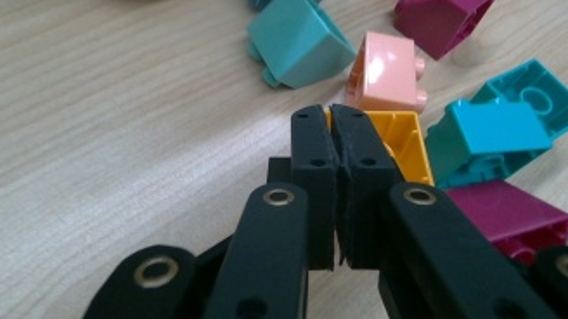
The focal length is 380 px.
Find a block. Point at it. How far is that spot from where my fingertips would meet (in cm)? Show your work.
Where the fingertips would meet: at (321, 141), depth ≈ 11.4 cm
Block: at (305, 51), depth ≈ 14.7 cm
Forward = object depth - fingertip depth = 14.7 - 11.4 = 3.3 cm
Right of the fingertips ≈ -0.3 cm
Down from the fingertips ≈ -3.3 cm
Distance = sqrt(forward^2 + right^2 + down^2) = sqrt(3.3^2 + (-0.3)^2 + (-3.3)^2) = 4.7 cm
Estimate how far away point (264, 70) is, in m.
0.161
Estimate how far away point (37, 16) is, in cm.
17.1
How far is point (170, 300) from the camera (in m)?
0.051
